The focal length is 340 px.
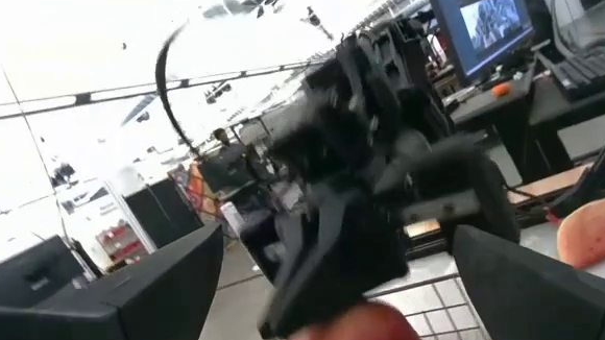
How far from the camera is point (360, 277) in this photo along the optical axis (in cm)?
18.0

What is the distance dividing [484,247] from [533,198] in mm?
639

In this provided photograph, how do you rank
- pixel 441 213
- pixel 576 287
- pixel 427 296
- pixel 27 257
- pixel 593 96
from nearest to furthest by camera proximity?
pixel 576 287
pixel 441 213
pixel 427 296
pixel 593 96
pixel 27 257

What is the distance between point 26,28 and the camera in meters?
2.87

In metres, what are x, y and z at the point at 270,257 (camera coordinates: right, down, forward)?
(-0.025, 0.068, 0.262)

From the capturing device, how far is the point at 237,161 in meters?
4.50

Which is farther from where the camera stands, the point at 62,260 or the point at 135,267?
the point at 62,260

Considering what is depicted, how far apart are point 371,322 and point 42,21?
377.7cm

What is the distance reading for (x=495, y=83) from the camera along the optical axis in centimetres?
113.9

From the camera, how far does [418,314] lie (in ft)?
1.63

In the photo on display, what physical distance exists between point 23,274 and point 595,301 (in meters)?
3.19

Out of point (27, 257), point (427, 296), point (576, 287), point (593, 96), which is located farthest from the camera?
point (27, 257)

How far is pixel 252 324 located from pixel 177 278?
277.0 cm

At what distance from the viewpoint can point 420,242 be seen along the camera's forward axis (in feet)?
2.22

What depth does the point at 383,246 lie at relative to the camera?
0.601 feet

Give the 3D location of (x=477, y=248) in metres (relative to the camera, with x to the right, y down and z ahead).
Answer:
(0.048, 0.022, 0.091)

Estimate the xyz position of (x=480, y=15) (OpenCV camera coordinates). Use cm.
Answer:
(52.2, -45.5, 98.5)

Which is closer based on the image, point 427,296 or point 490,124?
point 427,296

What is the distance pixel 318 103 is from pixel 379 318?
0.12 metres

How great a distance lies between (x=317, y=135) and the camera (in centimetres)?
20.4

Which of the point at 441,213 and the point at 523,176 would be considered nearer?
the point at 441,213

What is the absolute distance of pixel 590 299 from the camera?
59 mm

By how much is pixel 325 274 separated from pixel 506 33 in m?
1.20
